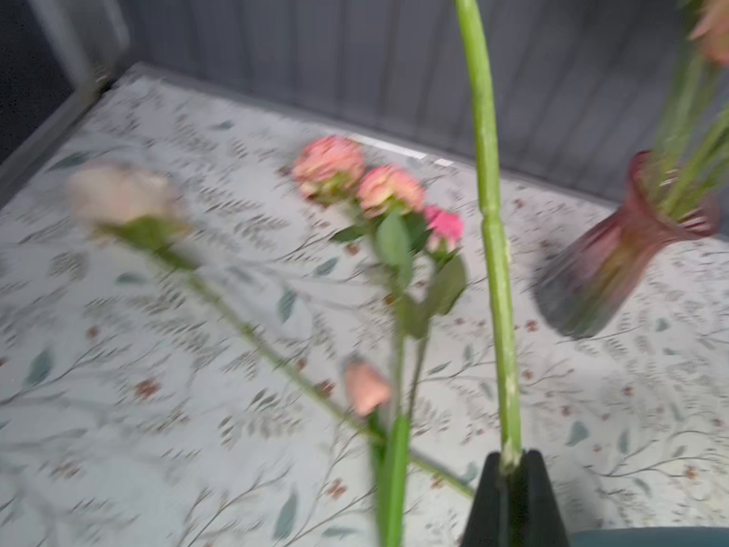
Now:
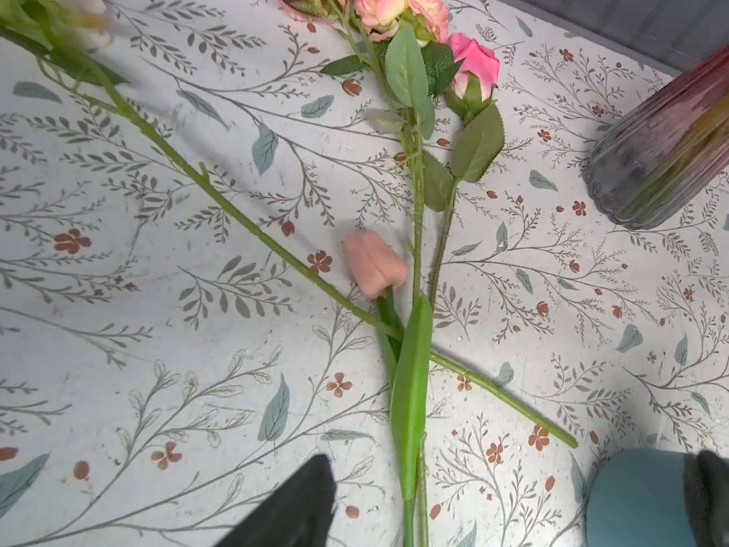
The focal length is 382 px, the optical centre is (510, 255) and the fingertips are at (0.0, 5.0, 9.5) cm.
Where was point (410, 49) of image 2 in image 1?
[395, 224]
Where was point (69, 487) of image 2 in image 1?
out of view
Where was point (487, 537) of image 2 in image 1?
out of view
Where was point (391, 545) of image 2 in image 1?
out of view
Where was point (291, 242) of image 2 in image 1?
[303, 374]
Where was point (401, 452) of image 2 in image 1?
[384, 546]
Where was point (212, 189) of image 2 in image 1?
[251, 338]
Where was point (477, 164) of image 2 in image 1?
[447, 300]
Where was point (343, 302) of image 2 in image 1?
[341, 420]
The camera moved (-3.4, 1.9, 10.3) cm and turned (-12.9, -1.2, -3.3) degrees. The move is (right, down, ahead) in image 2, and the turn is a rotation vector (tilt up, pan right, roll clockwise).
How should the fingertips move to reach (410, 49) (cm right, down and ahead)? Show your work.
Match in image 1: (395, 224)
Lens distortion: small, but non-square pixels can throw off triangulation
Depth ≈ 27.0 cm
Right of the camera ≈ -7.1 cm
Down from the camera ≈ -13.6 cm
Offset = (right, down, depth) - fingertips = (-7.1, -13.6, 27.0) - (0.0, 5.0, 9.5) = (-7.1, -18.6, 17.5) cm
Between the fingers? no
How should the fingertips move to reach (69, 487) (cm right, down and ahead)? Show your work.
Match in image 1: out of view, so can't triangulate
Depth ≈ 18.6 cm
Right of the camera ≈ -21.6 cm
Down from the camera ≈ 10.6 cm
Offset = (right, down, depth) - fingertips = (-21.6, 10.6, 18.6) - (0.0, 5.0, 9.5) = (-21.6, 5.6, 9.1) cm
Between the fingers? no
